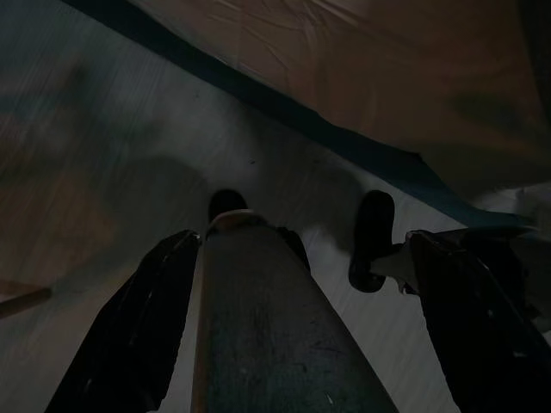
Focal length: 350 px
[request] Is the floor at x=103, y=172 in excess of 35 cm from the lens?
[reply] yes
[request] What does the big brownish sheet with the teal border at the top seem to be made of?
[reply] It looks like a thin, slightly shiny and wrinkled plastic or fabric.
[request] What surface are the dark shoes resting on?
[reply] Floor
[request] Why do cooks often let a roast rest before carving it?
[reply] Resting helps the meat hold on to its juices when it is sliced.
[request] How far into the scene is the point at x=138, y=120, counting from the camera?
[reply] 56.2 cm
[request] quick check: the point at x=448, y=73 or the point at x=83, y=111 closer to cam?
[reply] the point at x=448, y=73
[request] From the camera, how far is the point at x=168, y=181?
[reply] 57.0 cm
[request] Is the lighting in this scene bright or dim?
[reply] Very dim
